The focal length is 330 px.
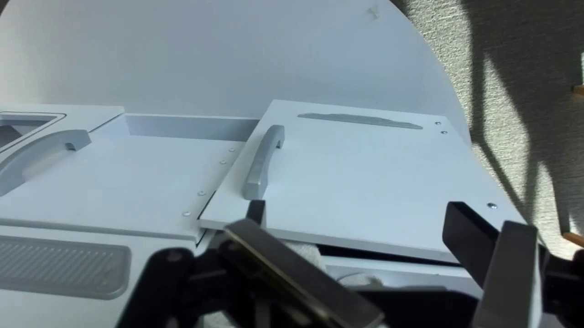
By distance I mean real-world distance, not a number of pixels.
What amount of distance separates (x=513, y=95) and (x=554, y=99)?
136mm

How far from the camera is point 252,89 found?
54.6 cm

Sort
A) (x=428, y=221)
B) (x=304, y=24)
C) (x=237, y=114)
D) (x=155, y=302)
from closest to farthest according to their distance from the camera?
(x=155, y=302)
(x=428, y=221)
(x=304, y=24)
(x=237, y=114)

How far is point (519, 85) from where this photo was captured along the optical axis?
1.16 m

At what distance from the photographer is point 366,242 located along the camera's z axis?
237 mm

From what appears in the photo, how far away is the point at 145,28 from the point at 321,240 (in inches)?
18.90

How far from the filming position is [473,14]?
1.08 metres

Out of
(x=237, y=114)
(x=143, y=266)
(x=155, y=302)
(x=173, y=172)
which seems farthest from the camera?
(x=237, y=114)

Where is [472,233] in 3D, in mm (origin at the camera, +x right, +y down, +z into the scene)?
(75, 28, 140)

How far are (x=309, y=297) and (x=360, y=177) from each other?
0.24 metres

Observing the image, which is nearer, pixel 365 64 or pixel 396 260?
pixel 396 260

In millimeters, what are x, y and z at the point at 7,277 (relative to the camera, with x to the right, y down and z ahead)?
(-190, 74, 223)

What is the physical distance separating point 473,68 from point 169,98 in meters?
1.04

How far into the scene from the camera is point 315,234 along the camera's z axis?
0.24 metres

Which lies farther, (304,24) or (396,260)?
(304,24)

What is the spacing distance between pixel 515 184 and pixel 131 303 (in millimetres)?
1567

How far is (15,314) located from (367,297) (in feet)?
0.74

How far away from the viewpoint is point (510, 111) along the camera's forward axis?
121.0 cm

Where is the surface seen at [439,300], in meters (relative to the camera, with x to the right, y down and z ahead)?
(0.039, 0.036, 0.090)

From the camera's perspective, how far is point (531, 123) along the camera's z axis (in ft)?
4.00

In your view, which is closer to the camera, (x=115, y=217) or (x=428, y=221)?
(x=428, y=221)

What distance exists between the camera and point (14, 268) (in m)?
0.23

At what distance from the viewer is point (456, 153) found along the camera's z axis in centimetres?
37.2
